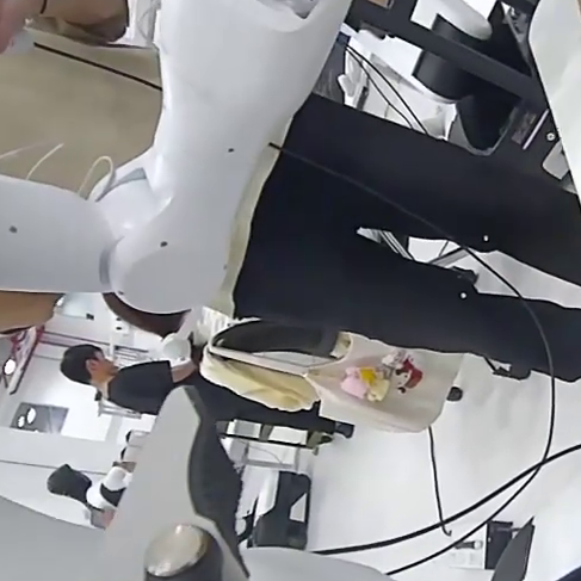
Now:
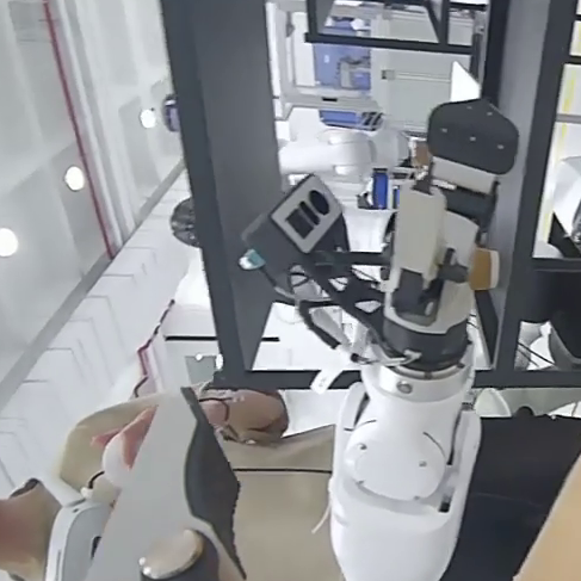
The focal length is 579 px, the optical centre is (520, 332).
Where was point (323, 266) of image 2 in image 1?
out of view
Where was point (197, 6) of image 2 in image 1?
out of view
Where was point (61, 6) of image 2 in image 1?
out of view
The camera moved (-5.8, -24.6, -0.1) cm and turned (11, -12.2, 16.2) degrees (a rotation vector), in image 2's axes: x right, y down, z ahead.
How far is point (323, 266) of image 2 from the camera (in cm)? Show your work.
Match in image 1: out of view, so can't triangulate
Depth by eye ≈ 37.3 cm
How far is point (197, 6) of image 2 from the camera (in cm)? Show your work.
Match in image 1: out of view, so can't triangulate
Depth by eye ≈ 48.2 cm
